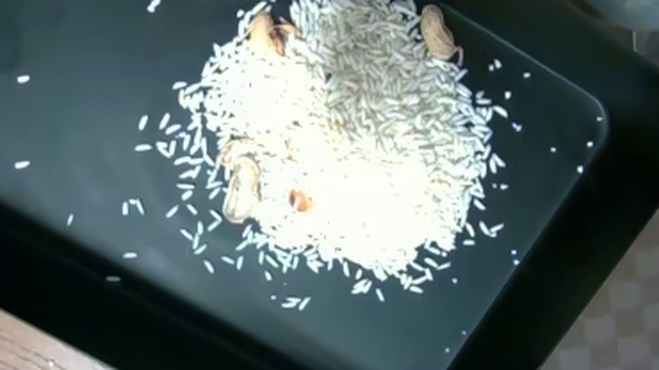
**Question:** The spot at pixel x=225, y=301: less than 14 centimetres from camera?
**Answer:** no

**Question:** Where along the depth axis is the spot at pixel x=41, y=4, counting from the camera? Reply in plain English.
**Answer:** Around 22.2 centimetres.

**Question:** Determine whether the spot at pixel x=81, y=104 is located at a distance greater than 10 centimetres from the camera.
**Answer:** yes

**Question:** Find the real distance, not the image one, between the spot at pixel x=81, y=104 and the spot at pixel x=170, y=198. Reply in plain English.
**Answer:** About 5.1 centimetres, straight-line.

